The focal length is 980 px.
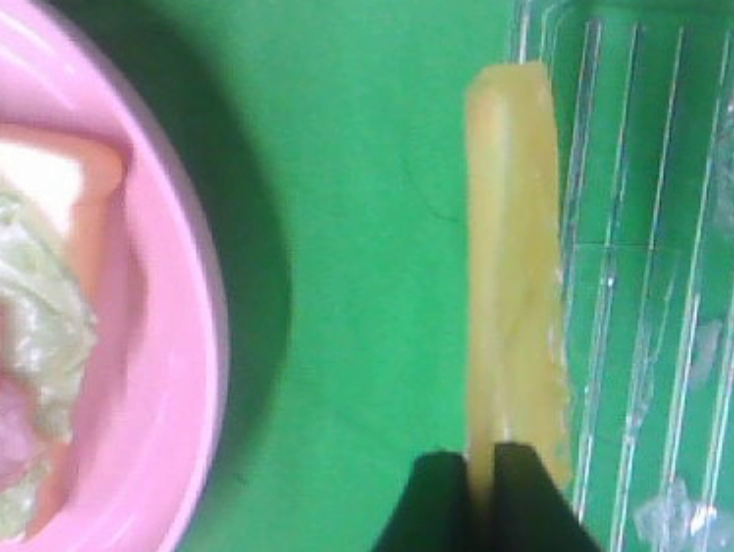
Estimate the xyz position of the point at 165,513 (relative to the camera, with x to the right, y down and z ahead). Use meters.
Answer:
(-0.052, 0.061, 0.262)

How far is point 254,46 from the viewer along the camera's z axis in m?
0.252

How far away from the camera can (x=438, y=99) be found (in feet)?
0.805

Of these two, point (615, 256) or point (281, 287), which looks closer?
point (615, 256)

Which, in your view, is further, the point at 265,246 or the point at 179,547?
the point at 179,547

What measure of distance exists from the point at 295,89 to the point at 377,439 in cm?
9.6

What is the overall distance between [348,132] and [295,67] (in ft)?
0.068

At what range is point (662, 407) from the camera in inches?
9.91

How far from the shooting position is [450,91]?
24.4 centimetres

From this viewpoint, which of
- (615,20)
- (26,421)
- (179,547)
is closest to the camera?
(615,20)

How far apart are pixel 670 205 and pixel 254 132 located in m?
0.108

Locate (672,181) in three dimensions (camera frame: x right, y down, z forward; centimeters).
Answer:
(7.6, -2.3, 23.8)

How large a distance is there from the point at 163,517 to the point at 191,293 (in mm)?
60

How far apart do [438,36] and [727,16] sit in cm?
7.0

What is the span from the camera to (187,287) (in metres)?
0.249

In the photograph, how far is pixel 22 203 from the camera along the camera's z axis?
0.809 ft

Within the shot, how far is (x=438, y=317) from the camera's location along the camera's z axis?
25.9 centimetres

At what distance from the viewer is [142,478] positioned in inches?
10.84

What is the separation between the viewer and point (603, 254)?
0.246 metres

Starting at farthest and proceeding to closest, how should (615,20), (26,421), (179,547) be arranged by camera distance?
1. (179,547)
2. (26,421)
3. (615,20)

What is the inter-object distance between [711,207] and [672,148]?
0.018 meters

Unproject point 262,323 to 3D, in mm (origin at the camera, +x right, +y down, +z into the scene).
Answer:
(-28, 13, 269)

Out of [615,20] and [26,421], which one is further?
[26,421]
